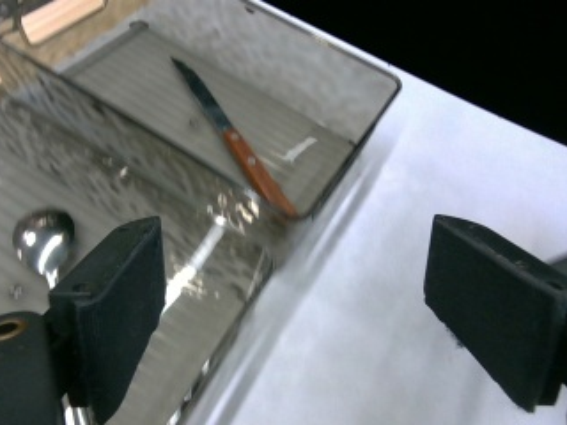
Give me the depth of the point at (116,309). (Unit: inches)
It's roughly 2.8 in from the lens.

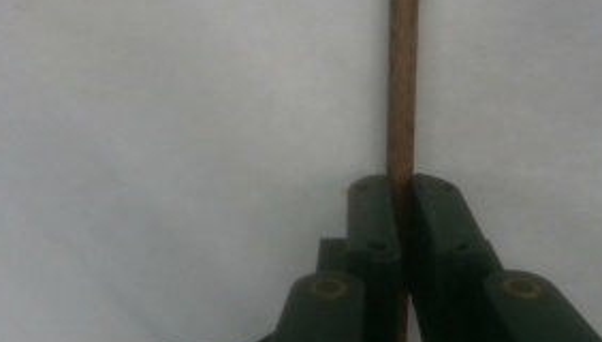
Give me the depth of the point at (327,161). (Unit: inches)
It's roughly 4.5 in from the lens.

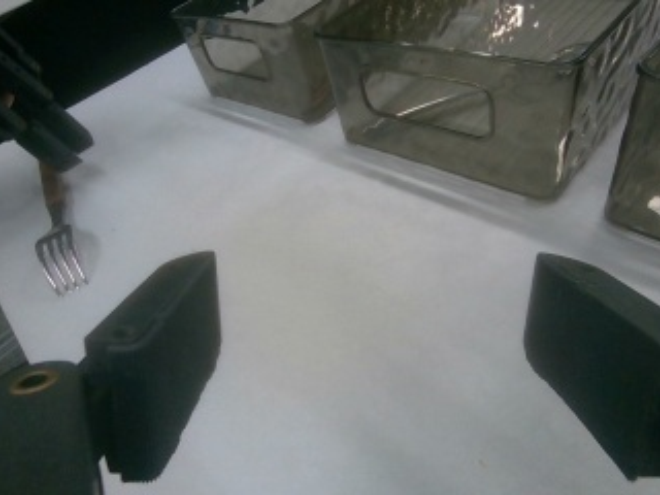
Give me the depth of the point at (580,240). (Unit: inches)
It's roughly 8.4 in from the lens.

